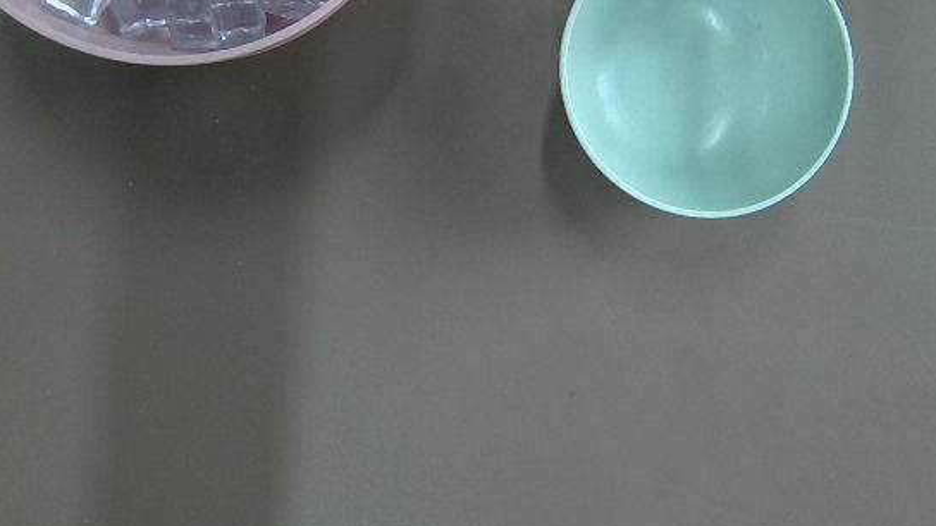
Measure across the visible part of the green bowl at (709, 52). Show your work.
Real size ≈ 13.2 cm
Edges: (561, 69), (852, 69)
Size in pixels = 852 − 561 = 291 px
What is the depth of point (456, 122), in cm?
40.5
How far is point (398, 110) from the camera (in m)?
0.403
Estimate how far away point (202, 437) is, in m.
0.388
